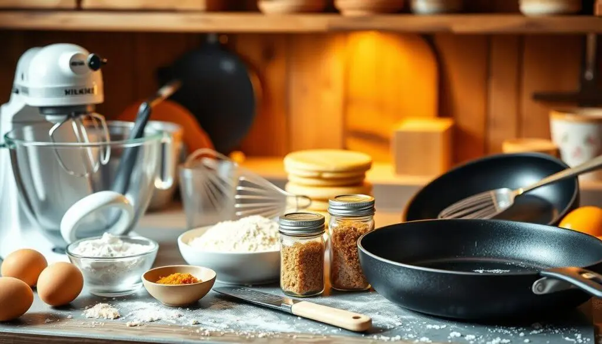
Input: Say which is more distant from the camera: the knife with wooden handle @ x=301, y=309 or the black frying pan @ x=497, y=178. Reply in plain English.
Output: That would be the black frying pan.
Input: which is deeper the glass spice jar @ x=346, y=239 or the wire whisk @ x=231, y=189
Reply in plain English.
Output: That would be the wire whisk.
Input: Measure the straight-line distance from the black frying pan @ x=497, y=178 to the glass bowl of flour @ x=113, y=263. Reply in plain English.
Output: roughly 0.60 metres
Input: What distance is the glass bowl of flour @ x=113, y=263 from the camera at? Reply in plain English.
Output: The camera is 1.50 metres from the glass bowl of flour @ x=113, y=263.
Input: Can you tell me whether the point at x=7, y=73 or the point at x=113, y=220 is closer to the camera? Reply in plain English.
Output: It looks like the point at x=113, y=220 is nearer.
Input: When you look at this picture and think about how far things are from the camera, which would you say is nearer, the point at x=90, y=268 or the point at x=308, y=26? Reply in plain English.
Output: The point at x=90, y=268 is closer to the camera.
